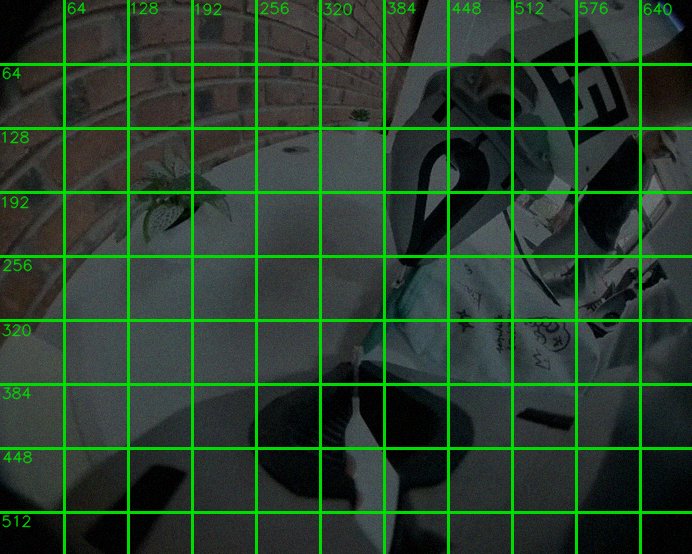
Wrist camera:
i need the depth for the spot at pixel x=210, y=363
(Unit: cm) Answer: 9 centimetres.
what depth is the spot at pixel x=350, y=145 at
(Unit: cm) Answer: 40 centimetres.
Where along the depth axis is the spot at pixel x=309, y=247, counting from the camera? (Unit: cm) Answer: 17 centimetres.
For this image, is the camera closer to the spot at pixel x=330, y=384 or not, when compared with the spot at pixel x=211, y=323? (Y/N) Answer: Y.
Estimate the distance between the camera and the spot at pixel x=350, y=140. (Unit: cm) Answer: 44 centimetres.
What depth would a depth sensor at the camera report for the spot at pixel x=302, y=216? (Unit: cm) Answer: 19 centimetres.
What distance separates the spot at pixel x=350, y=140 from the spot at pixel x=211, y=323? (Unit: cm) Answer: 54 centimetres.
